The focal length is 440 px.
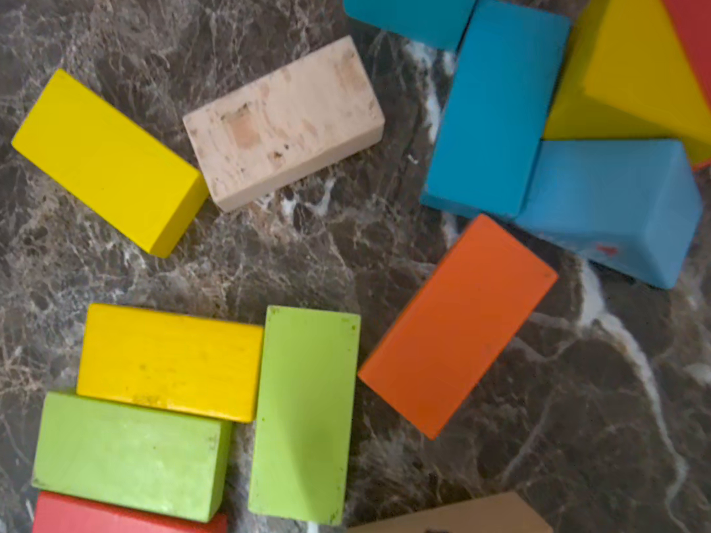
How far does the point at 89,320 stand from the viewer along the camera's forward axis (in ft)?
0.445

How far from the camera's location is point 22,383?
0.480 ft

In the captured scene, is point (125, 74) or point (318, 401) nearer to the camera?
point (318, 401)

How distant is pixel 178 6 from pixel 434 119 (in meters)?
0.100

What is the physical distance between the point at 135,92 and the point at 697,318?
0.667ft

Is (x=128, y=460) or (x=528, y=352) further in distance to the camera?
(x=528, y=352)

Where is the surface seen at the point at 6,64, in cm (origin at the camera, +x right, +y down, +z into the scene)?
(-13.2, -7.1, 15.9)

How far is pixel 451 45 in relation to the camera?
158 mm

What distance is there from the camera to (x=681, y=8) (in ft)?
0.483

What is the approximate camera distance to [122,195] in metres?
0.139

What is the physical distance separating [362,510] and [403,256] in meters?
0.081

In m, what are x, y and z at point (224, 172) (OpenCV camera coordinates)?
(-0.043, -0.028, 0.141)

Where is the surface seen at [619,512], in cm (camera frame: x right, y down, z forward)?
(8.4, 7.4, 14.6)

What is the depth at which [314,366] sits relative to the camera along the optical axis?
0.439 ft

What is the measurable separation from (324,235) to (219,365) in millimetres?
54

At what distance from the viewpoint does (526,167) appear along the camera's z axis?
0.142 metres

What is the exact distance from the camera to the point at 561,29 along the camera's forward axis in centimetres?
14.7

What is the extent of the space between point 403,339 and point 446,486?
51 mm

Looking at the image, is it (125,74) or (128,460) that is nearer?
(128,460)

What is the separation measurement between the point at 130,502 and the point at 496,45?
17.4 centimetres

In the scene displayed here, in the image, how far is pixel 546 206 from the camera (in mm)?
145
